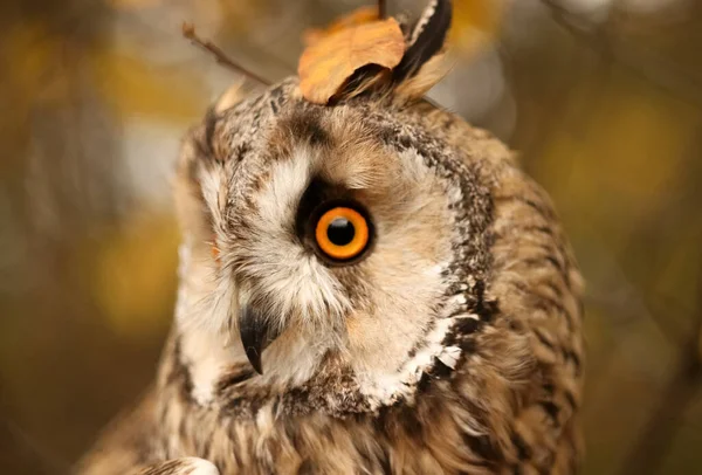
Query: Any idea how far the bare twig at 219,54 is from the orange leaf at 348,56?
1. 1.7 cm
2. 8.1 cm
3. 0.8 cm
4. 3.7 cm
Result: 4. 3.7 cm
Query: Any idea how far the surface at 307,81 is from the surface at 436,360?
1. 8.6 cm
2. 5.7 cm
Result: 1. 8.6 cm
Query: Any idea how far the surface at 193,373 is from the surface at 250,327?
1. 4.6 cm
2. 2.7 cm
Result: 1. 4.6 cm
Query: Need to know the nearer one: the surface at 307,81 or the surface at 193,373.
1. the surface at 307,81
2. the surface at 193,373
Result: 1. the surface at 307,81
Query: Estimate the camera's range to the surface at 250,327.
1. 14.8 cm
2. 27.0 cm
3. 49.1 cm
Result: 2. 27.0 cm
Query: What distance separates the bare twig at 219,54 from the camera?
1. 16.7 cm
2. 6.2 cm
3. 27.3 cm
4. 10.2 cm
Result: 3. 27.3 cm
